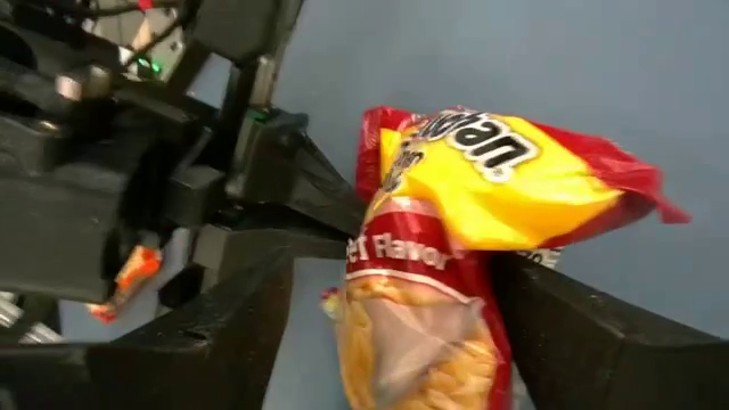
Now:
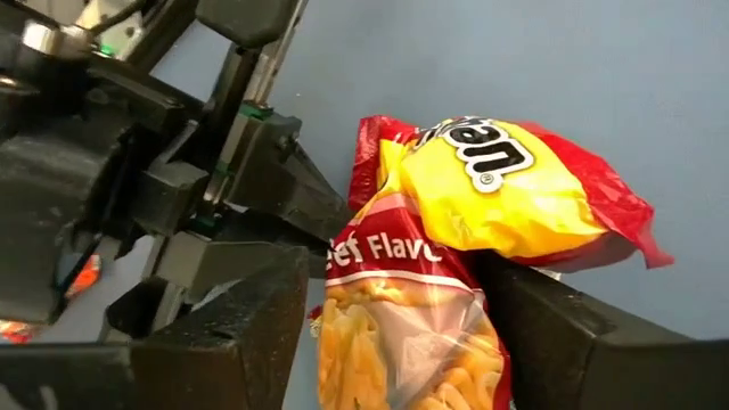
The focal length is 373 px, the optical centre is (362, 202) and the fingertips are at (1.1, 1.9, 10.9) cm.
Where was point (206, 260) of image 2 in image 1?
[228, 247]
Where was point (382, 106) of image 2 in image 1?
[387, 96]
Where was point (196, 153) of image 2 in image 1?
[213, 155]
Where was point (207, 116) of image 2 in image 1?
[220, 123]
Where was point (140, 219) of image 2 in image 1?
[172, 216]
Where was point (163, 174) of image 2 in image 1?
[184, 178]
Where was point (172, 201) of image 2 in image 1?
[193, 200]
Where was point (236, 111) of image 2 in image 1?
[243, 116]
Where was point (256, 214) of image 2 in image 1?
[270, 208]
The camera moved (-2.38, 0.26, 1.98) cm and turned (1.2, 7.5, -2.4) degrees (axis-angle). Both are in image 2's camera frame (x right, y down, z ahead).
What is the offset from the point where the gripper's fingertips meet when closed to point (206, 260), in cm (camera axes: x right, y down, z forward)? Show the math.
In image 1: (228, 247)
Lens distortion: small
Corrected for the turn = (228, 247) rotated by (-1.2, -7.5, 2.4) degrees = (167, 251)
Disparity in x = 167 - 206 = -39 px
Pixels from centre = 167 - 362 = -195 px
Depth = (focal length · move right - pixels from centre · move ahead) / disparity = (373 · (-2.38) - (-195) · 1.98) / (-39) = (-887.74 - (-386.1)) / (-39) = -501.64 / (-39) = 12.9 cm
Right of the camera = (x - centre x) · depth / focal length = (206 - 362) · 12.9 / 373 = -5.4 cm
Down from the camera = (y - centre y) · depth / focal length = (260 - 202) · 12.9 / 373 = 2.0 cm
From the fingertips = (right, down, depth) - fingertips = (-5.4, 2.0, 12.9) - (1.1, 1.9, 10.9) = (-6.5, 0.1, 2.0) cm
Is that point where the fingertips would close? no
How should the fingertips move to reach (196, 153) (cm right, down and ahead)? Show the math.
In image 1: (213, 155)
Lens distortion: small
Corrected for the turn = (213, 155) rotated by (-1.2, -7.5, 2.4) degrees = (156, 153)
Disparity in x = 156 - 196 = -40 px
Pixels from centre = 156 - 362 = -206 px
Depth = (focal length · move right - pixels from centre · move ahead) / disparity = (373 · (-2.38) - (-206) · 1.98) / (-40) = (-887.74 - (-407.88)) / (-40) = -479.86 / (-40) = 12.0 cm
Right of the camera = (x - centre x) · depth / focal length = (196 - 362) · 12.0 / 373 = -5.3 cm
Down from the camera = (y - centre y) · depth / focal length = (153 - 202) · 12.0 / 373 = -1.6 cm
From the fingertips = (right, down, depth) - fingertips = (-5.3, -1.6, 12.0) - (1.1, 1.9, 10.9) = (-6.4, -3.5, 1.1) cm
Is that point where the fingertips would close? no
